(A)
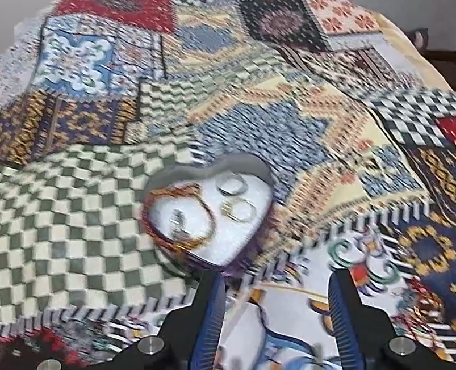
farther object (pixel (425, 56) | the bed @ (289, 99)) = pixel (425, 56)
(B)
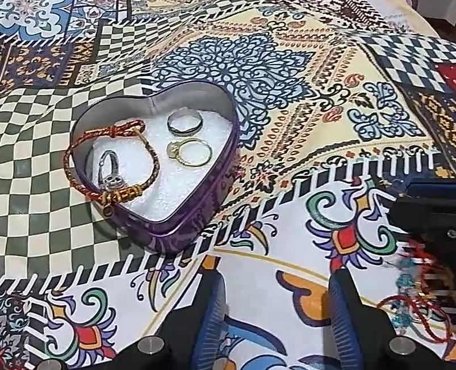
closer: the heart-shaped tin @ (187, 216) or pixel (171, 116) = heart-shaped tin @ (187, 216)
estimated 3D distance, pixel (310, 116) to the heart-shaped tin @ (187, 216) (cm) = 10.6
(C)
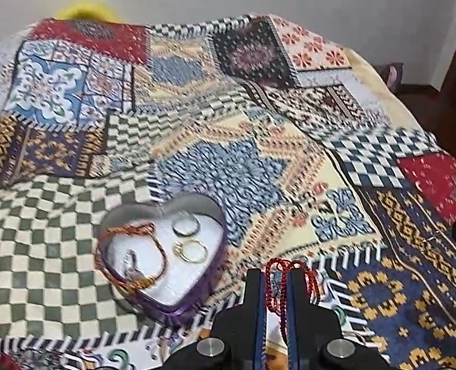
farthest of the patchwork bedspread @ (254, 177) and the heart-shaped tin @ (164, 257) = patchwork bedspread
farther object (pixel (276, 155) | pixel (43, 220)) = pixel (276, 155)
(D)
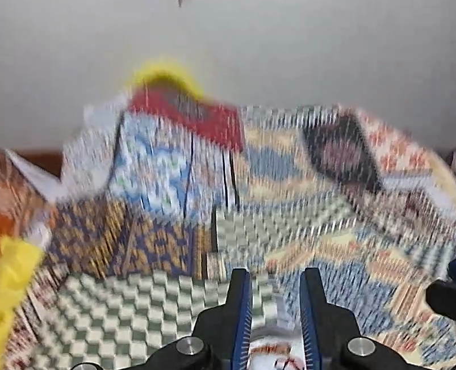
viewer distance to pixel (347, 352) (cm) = 7.3
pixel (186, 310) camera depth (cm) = 34.3
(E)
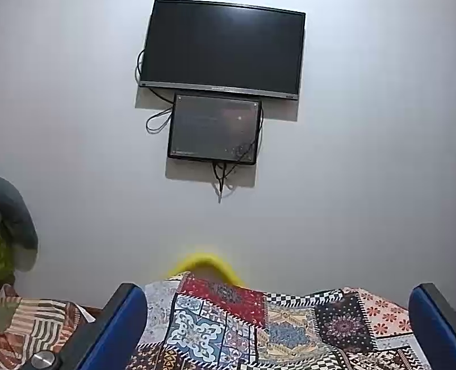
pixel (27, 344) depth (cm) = 85.6
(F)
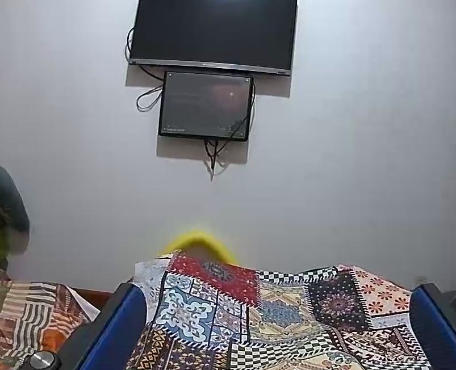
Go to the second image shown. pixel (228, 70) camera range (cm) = 25.6
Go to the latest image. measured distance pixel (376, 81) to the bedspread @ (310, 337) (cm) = 134.9
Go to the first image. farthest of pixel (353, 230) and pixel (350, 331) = pixel (353, 230)
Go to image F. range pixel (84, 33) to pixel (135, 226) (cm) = 97.6
